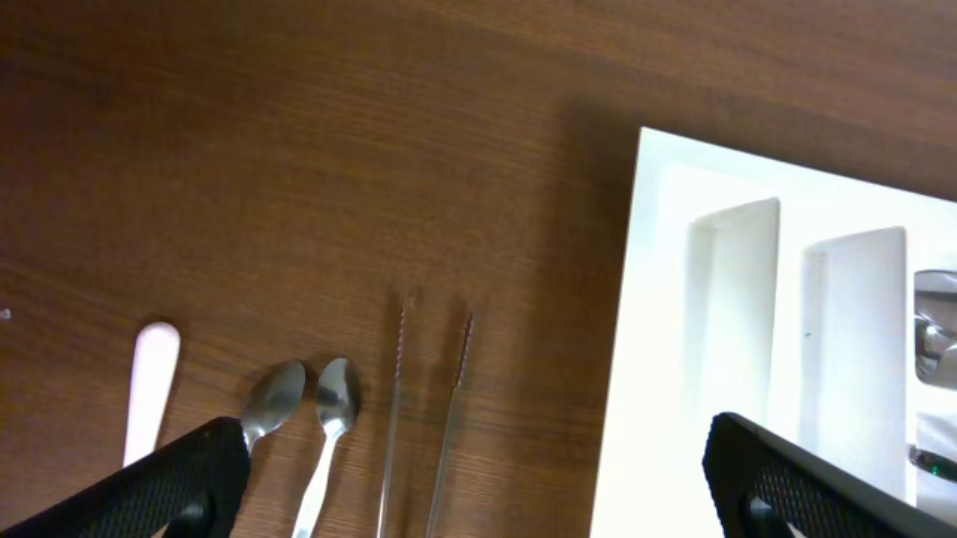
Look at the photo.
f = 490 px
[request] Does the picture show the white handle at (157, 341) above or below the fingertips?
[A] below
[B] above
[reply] B
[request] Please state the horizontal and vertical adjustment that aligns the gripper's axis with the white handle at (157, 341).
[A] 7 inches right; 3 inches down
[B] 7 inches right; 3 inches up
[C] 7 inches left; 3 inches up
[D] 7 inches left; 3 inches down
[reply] D
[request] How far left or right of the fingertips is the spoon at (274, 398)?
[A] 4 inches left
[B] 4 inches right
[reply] A
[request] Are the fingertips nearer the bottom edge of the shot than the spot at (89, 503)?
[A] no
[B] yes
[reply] A
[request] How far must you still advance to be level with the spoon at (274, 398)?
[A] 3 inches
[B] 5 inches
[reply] B
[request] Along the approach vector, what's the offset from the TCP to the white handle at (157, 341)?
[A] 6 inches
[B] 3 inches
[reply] A
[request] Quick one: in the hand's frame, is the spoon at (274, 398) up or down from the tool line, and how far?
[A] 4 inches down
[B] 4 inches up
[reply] A
